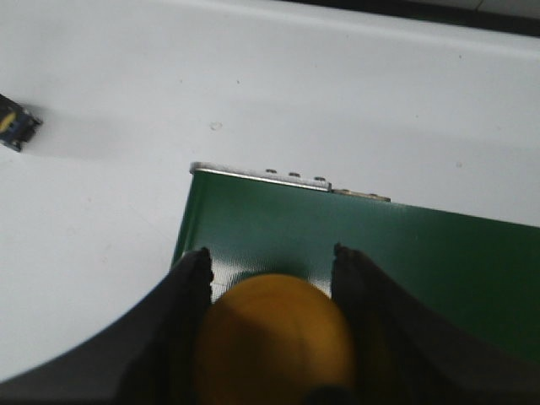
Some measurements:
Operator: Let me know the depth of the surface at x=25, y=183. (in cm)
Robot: 30.0 centimetres.
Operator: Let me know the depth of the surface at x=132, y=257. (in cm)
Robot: 28.6 centimetres.
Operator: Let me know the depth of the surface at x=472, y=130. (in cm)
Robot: 30.7 centimetres.
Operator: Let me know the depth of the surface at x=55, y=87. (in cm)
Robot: 32.0 centimetres.
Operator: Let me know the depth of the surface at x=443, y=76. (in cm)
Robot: 31.9 centimetres.
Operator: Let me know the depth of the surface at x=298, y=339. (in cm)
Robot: 9.8 centimetres.
